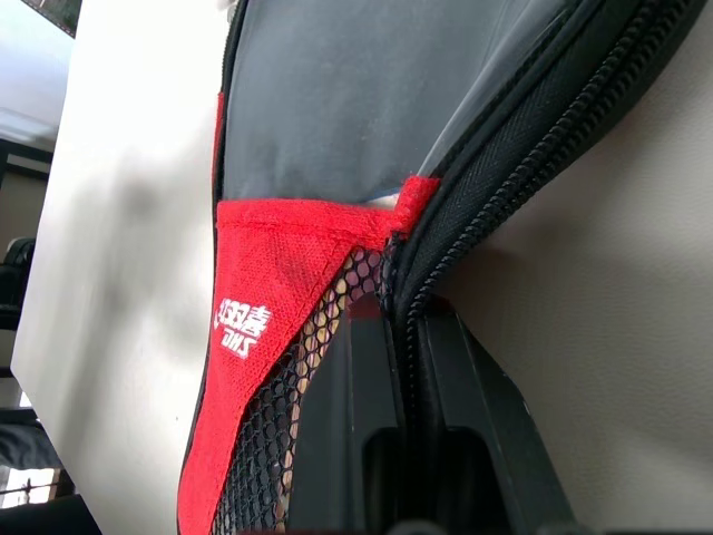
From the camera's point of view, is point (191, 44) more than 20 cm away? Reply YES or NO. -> YES
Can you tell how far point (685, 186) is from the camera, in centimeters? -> 8.7
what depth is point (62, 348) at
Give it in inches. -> 14.8
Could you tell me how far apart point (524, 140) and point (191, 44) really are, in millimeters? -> 294
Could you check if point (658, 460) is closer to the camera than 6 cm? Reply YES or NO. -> NO
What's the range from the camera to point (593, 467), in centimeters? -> 9.1
